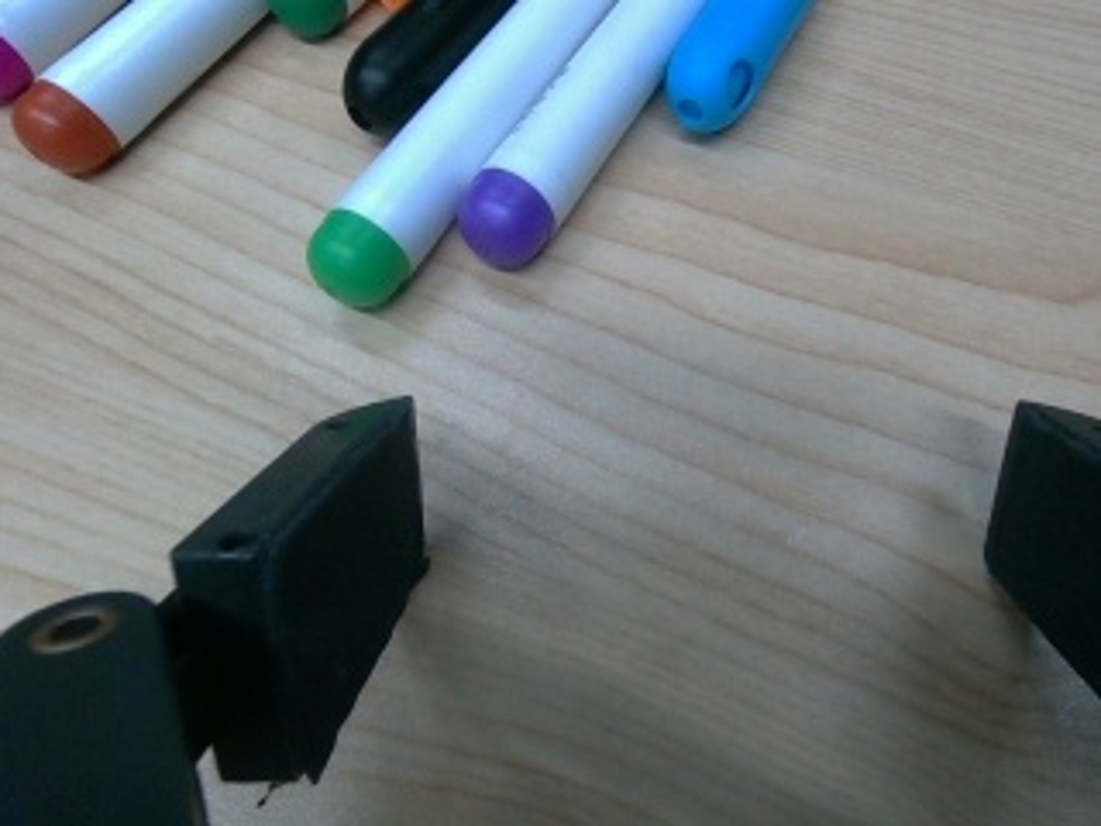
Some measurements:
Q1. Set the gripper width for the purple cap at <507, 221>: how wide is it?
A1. It measures about 0.6 in.

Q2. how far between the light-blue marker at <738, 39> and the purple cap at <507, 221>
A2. Estimated: 2.1 in.

